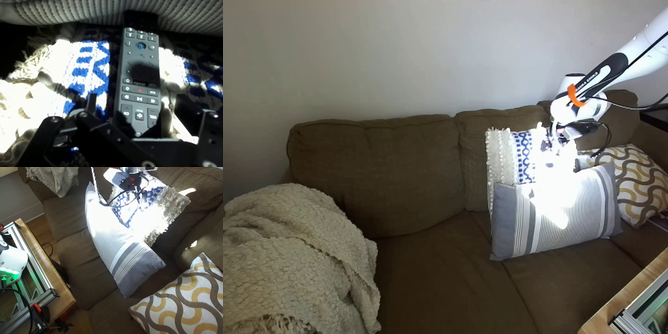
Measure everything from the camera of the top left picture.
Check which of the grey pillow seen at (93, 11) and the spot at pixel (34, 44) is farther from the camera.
The spot at pixel (34, 44)

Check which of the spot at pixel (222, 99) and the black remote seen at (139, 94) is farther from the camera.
The spot at pixel (222, 99)

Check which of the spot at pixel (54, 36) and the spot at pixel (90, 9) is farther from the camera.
The spot at pixel (54, 36)

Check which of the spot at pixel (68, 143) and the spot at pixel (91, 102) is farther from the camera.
The spot at pixel (91, 102)

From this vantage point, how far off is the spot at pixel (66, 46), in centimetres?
22.2 centimetres

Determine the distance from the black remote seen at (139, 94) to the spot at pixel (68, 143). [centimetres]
8.1 centimetres

